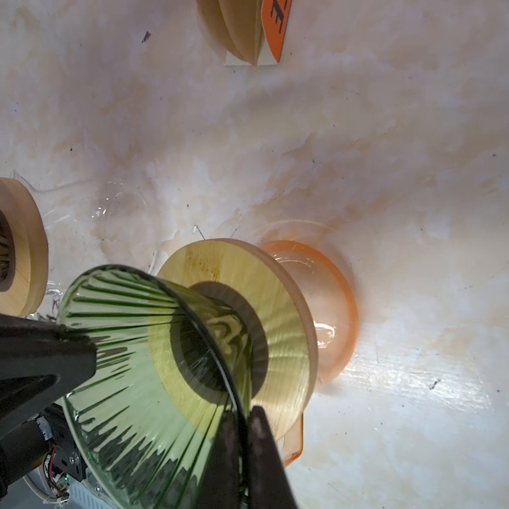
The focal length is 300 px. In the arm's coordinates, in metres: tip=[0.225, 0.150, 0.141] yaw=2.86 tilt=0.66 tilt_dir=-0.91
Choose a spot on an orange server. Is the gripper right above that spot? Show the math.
Orange server: pixel (332, 300)
Where the gripper would land: (292, 368)
Error right in the image ≈ -0.009 m, after correcting for the viewing angle (in raw pixels, the point is right of the landing spot)
Error up in the image ≈ 0.006 m
Image right, in the arm's axes = (cos(yaw), sin(yaw)) = (cos(2.86), sin(2.86)) = (-0.961, 0.278)
Image up, in the arm's axes = (-sin(yaw), cos(yaw)) = (-0.278, -0.961)
Move = error right · image right + error up · image up = -0.009 · (-0.961, 0.278) + 0.006 · (-0.278, -0.961) = (0.007, -0.008) m
Target = tip + move = (0.225, 0.150) + (0.007, -0.008) = (0.232, 0.142) m
Length of the move = √(0.007² + (-0.008)²) = 0.011 m
Lined up (within 0.02 m)? 0.011 < 0.02, so yes
